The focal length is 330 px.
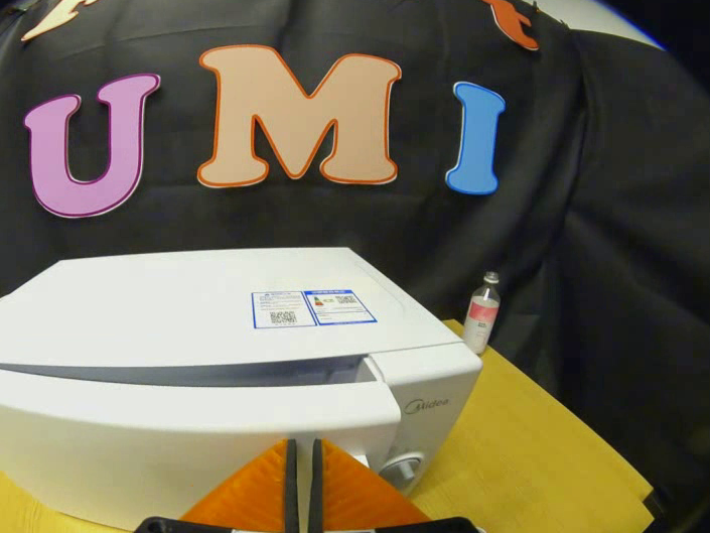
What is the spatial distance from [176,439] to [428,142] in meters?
0.615

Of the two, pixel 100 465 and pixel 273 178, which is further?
pixel 273 178

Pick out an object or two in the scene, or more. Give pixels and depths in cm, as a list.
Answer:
- yellow worktop [528, 462]: 29.7 cm
- white microwave oven [205, 382]: 13.2 cm
- small bottle [483, 313]: 50.9 cm

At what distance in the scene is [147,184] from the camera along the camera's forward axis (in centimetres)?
44.6

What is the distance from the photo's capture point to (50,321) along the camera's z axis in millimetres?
136

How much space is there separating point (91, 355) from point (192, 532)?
0.400ft

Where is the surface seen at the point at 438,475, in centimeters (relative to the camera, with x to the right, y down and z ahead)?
(10.9, 26.6, 29.2)

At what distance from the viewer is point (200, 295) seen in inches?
7.95

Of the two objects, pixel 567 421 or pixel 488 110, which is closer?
pixel 567 421

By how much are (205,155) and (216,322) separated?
415 mm

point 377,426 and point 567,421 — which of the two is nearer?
point 377,426

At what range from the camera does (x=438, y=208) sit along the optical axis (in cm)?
61.0

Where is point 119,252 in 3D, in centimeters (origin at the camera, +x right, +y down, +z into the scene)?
(-41.1, -4.4, 45.9)

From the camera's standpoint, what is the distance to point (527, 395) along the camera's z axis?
43.5 cm

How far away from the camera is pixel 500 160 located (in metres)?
0.613

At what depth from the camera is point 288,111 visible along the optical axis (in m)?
0.473

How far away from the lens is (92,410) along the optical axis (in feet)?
0.285

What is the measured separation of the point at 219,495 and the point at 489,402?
454mm
